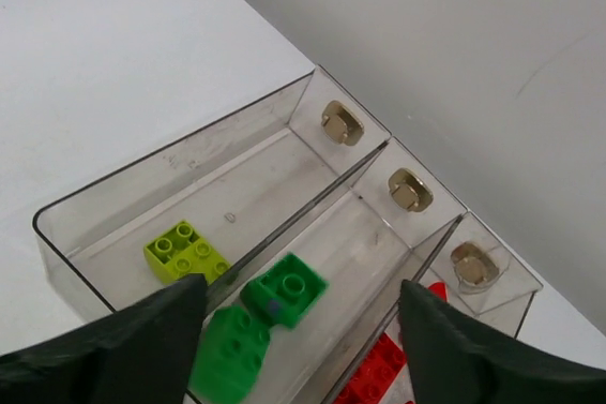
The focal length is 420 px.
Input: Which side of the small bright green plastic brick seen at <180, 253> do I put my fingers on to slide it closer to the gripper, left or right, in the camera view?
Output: Left
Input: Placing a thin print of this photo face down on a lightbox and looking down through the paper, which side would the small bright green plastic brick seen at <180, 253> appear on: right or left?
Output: Right
